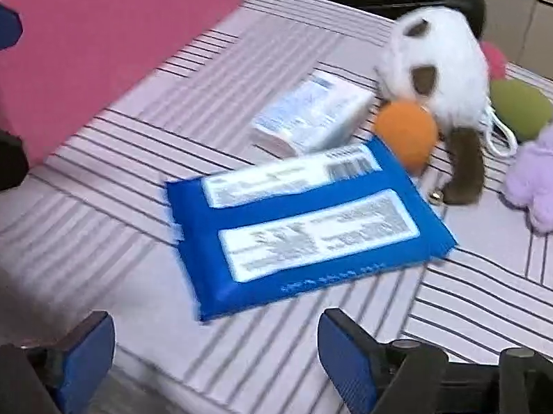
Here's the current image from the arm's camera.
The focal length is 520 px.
* **the blue packet length:** 12.2 centimetres
* **direct distance the blue packet near (277, 229)–the white plush near (459, 98):** 15.2 centimetres
* **camera-nearest of the blue packet and the orange ball near (404, 126):** the blue packet
